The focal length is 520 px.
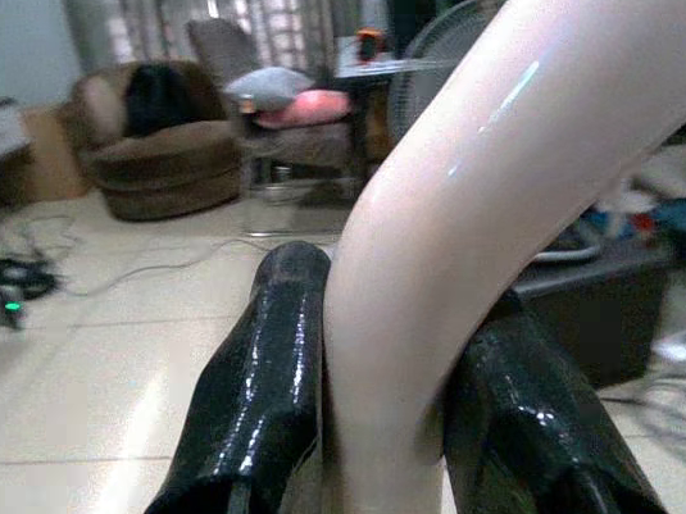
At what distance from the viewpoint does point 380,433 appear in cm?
7.1

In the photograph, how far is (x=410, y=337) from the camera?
66 millimetres

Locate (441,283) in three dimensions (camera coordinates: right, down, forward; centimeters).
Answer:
(1.2, 0.3, 6.2)

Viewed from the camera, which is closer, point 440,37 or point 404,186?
point 404,186

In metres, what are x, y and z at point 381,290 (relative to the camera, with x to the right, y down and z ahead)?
(0.005, 0.004, 0.064)

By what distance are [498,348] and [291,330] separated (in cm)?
2.5

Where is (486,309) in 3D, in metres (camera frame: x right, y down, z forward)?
(0.018, 0.006, 0.065)

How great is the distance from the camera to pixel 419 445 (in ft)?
0.24

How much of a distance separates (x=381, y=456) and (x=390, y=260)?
29 mm

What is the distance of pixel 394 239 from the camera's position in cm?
6.4

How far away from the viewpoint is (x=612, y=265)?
101.7 cm

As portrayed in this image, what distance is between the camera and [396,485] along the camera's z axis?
76 millimetres

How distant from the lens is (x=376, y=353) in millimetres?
67

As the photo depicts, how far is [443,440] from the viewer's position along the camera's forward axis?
0.247ft

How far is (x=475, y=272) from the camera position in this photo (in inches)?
2.45

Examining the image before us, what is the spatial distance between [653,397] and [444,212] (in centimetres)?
125.4

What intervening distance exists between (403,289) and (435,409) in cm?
1.9

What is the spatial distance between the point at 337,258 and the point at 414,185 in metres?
0.02

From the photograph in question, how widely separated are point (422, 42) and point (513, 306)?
99.1 centimetres
